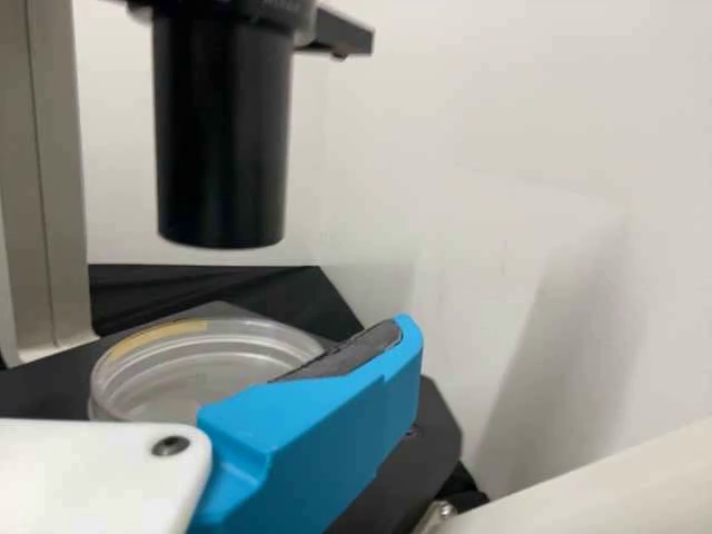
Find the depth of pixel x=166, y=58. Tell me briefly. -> I'd estimate 149 mm.
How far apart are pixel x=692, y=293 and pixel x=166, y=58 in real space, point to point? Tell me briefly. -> roughly 246 mm
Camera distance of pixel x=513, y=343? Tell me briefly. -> Depth: 375 mm.
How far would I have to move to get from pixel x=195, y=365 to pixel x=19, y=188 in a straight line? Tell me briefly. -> Looks like 119 mm.
